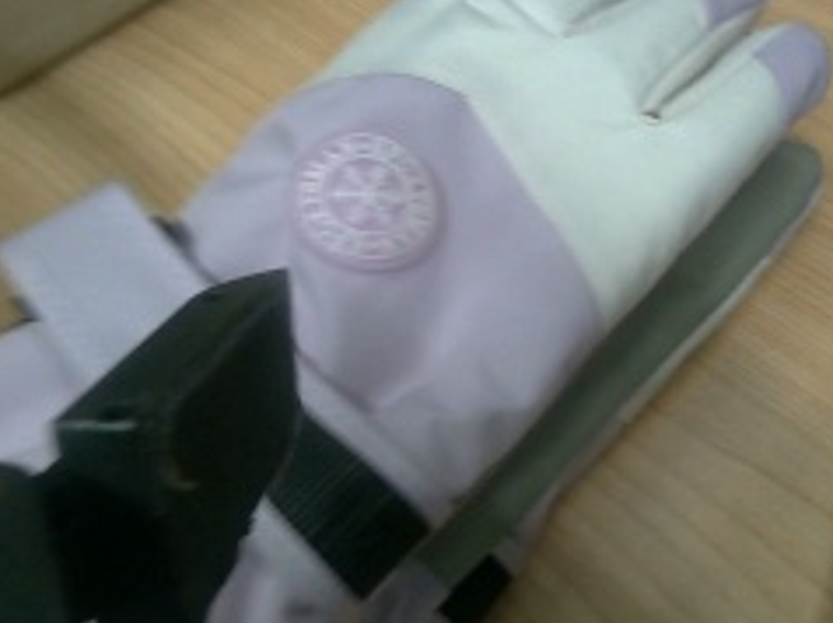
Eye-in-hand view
The z-distance from the camera to the round embossed logo is 146 mm.
The round embossed logo is roughly 28 mm across.
